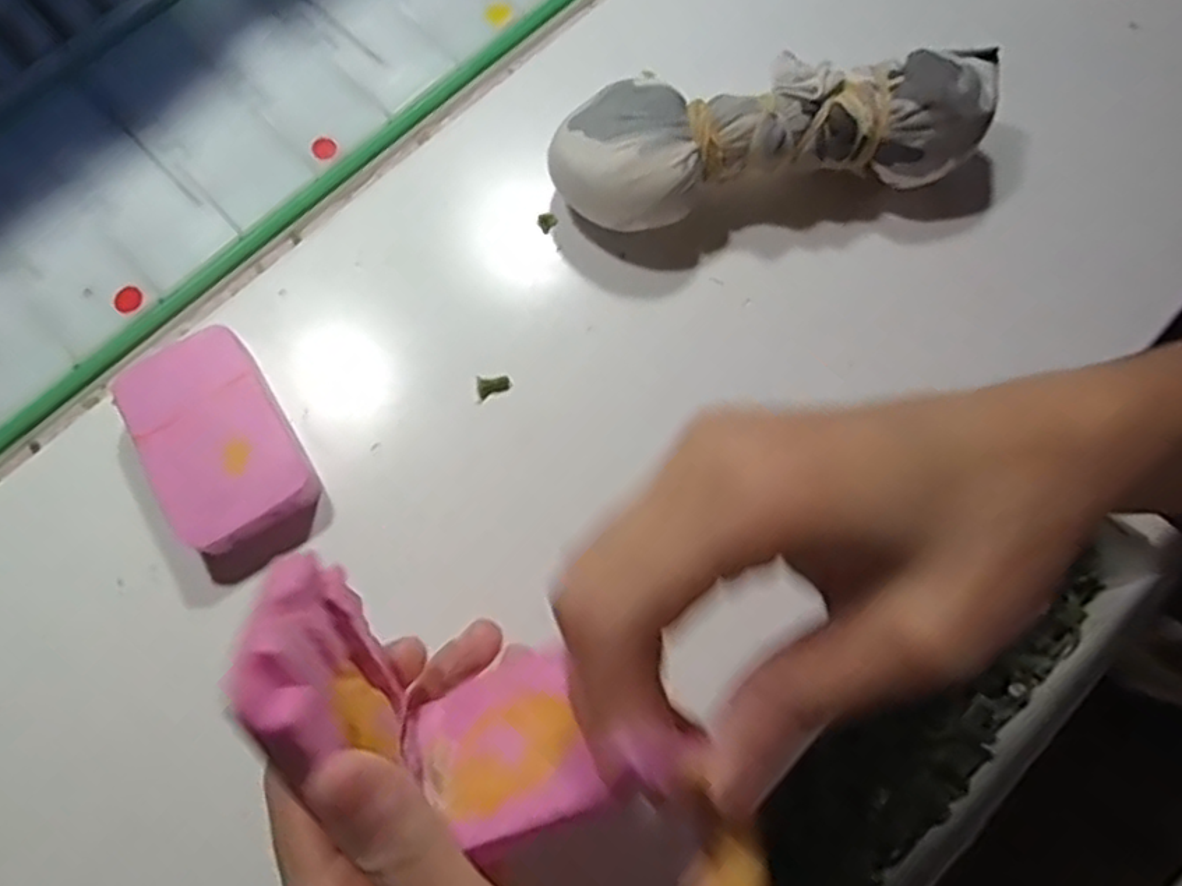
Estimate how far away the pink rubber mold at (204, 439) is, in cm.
28.7
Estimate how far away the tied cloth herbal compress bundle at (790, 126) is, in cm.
31.0
